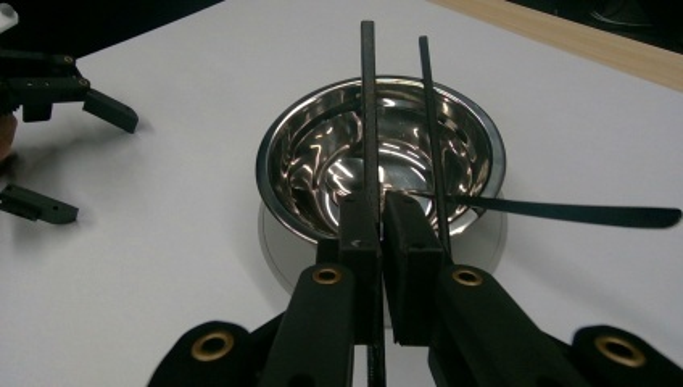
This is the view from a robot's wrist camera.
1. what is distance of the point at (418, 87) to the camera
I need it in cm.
23.0 cm
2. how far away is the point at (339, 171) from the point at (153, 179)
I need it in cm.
15.0 cm
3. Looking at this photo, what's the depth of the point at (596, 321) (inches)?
7.0 in
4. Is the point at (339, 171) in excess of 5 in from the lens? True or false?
true
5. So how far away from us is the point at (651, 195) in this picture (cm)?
21.9 cm
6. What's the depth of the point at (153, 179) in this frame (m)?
0.275 m
